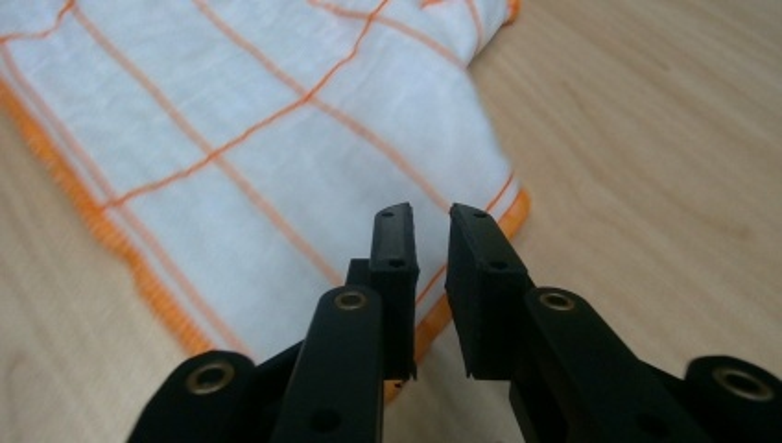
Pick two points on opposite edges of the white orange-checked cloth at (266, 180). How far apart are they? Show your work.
Real size ~ 16.3 cm
Endpoints: (58, 180), (515, 180)
Size in pixels = 515 - 58 = 457 px
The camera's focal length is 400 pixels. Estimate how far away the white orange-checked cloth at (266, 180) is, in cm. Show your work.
Depth = focal length * real size / size in pixels = 400 * 16.3 / 457 = 14.3 cm
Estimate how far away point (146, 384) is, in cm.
11.1
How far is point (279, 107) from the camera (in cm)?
16.3
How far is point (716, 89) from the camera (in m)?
0.200
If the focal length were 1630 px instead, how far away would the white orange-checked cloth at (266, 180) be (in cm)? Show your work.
Depth = focal length * real size / size in pixels = 1630 * 16.3 / 457 = 58.1 cm
